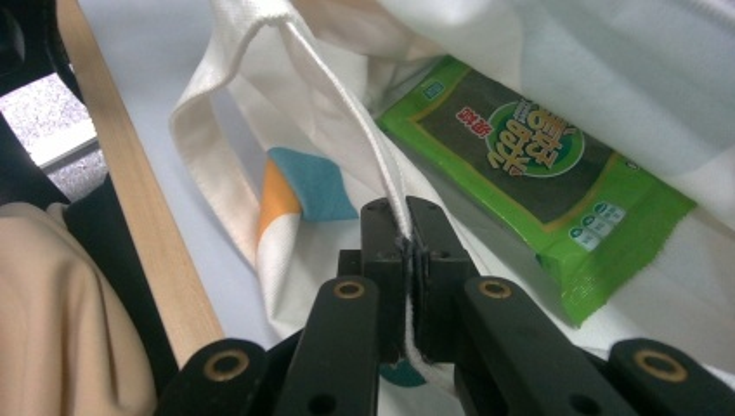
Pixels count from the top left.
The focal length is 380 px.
Input: Next: the surface at x=117, y=181 or the surface at x=588, y=208, which is closer to the camera?
Output: The surface at x=588, y=208.
Input: please estimate depth for the surface at x=534, y=316
Output: 6.4 centimeters.
Input: Does the surface at x=233, y=319 lie beyond 9 centimeters of the camera?
Output: Yes.
Input: Is the surface at x=56, y=378 further back in the scene than the surface at x=238, y=295?
Output: Yes.
